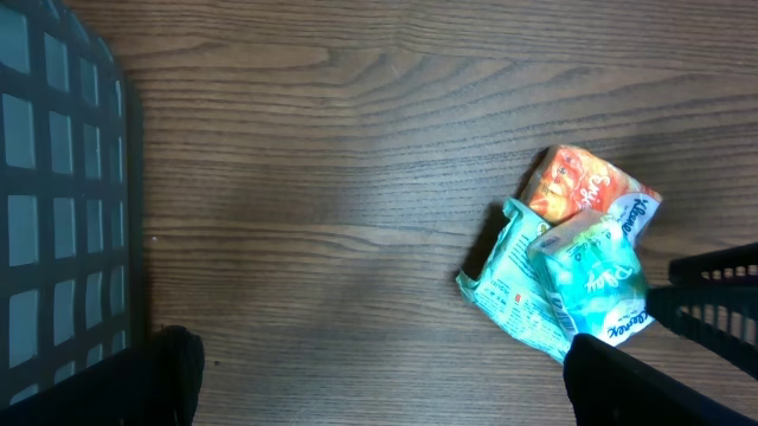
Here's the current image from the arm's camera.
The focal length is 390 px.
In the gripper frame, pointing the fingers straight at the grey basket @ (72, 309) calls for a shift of 13.5 cm to the left and 4.0 cm down.
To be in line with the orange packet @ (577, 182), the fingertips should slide 12.8 cm to the right.
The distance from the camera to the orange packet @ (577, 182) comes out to 24.9 cm.
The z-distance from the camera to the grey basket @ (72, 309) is 16.8 cm.
